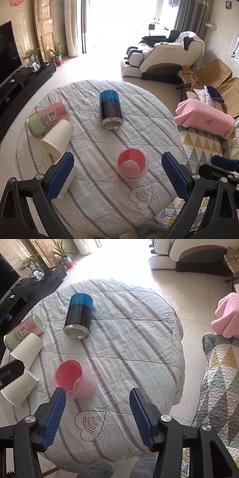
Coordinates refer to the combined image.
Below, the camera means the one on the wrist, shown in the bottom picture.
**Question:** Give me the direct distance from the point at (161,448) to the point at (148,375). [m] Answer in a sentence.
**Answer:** I'd say 0.211 metres.

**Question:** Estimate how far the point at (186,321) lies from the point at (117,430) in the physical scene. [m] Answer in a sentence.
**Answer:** They're about 1.143 metres apart.

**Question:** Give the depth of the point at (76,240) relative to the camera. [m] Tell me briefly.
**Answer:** Approximately 1.858 metres.

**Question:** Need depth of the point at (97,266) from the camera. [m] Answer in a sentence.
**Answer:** I'd estimate 1.801 metres.

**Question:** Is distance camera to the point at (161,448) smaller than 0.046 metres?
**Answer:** No.

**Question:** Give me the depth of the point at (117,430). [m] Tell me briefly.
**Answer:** About 0.244 metres from the camera.

